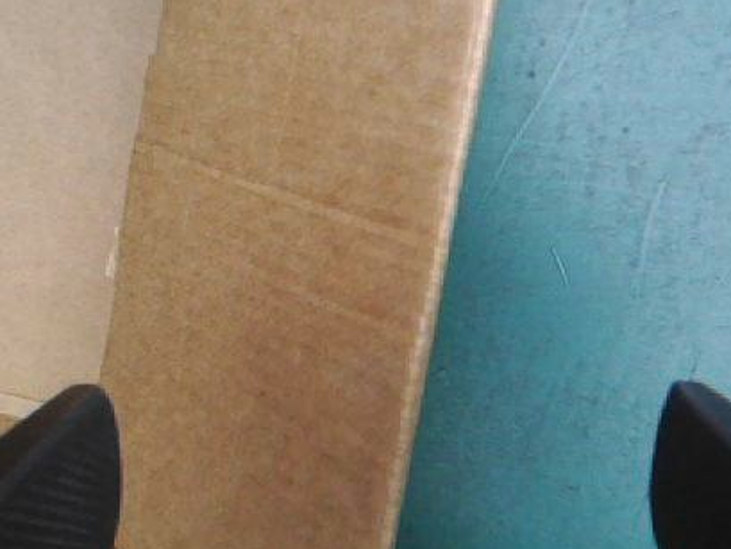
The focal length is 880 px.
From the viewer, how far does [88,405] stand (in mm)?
112

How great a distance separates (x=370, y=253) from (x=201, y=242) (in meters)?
0.06

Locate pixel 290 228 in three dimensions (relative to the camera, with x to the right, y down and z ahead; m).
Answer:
(-0.015, -0.010, 0.180)

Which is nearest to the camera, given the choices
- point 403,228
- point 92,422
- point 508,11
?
point 92,422

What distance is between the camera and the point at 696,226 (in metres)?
0.25

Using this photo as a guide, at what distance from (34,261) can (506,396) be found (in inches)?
5.93

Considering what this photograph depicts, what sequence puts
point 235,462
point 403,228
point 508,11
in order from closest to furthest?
point 403,228 → point 235,462 → point 508,11

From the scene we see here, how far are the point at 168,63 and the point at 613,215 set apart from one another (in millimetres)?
131

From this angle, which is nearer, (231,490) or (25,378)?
(231,490)

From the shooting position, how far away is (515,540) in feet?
0.88

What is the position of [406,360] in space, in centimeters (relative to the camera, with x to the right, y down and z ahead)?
(0.7, 1.5, 15.6)

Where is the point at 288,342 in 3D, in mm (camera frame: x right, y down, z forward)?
(-15, 14, 179)

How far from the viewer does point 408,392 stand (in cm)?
15.6

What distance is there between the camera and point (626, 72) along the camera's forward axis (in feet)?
0.82

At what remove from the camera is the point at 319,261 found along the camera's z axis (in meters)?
0.17

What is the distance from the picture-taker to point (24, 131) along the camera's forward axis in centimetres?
27.3

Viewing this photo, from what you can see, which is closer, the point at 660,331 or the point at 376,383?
the point at 376,383

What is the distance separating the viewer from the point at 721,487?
0.335 feet

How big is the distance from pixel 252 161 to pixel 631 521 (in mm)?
156

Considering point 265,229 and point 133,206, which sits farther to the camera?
point 133,206

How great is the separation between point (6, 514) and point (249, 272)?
0.10 meters

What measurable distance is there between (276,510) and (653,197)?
142mm

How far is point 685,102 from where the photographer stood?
249 millimetres
